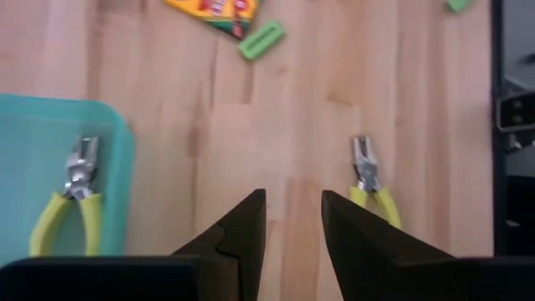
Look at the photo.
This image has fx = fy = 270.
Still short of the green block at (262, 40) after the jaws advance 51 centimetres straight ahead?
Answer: no
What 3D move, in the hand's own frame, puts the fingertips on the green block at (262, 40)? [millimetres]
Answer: 19 millimetres left, 71 millimetres up and 233 millimetres forward
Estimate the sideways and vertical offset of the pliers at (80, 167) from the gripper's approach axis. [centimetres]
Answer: 19.5 centimetres left and 4.7 centimetres down
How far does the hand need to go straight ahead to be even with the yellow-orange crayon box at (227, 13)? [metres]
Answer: 0.238 metres
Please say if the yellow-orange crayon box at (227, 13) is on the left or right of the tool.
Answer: left
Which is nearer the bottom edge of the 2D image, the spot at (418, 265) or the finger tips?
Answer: the spot at (418, 265)
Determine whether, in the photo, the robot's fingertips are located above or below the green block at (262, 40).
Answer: below
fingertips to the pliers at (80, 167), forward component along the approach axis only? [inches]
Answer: 5.6 inches
